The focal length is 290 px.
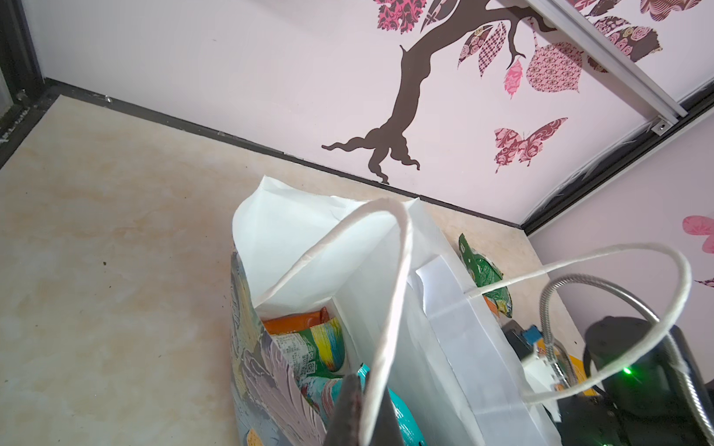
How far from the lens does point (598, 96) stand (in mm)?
651

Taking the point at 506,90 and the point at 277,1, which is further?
the point at 506,90

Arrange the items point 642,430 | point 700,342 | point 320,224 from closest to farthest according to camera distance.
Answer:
point 320,224, point 642,430, point 700,342

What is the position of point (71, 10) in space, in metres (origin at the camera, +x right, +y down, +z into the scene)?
(-0.389, -0.269, 0.404)

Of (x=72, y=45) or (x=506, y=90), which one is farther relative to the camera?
(x=506, y=90)

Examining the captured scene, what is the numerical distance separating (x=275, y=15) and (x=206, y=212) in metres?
0.298

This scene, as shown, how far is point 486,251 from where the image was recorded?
752 millimetres

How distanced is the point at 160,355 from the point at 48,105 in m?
0.384

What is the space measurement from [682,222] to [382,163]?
2.294 ft

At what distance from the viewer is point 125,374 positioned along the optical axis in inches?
11.75

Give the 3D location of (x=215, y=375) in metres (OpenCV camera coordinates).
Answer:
(-0.161, 0.162, 0.333)

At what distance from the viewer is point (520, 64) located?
0.570 meters

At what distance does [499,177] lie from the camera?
80.1 centimetres

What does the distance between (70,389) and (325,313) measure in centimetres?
25.9

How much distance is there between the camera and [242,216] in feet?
0.670

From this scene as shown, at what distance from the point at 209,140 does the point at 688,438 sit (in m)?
0.685

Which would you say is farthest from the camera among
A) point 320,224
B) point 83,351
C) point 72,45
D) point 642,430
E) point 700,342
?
point 700,342

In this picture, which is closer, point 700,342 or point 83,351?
point 83,351

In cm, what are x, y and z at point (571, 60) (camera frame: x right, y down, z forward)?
(42.5, -30.1, 57.8)

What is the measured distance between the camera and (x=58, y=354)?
285 mm

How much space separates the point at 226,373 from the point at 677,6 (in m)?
0.909

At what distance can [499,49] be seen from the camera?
541mm

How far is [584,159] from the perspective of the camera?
0.802 m
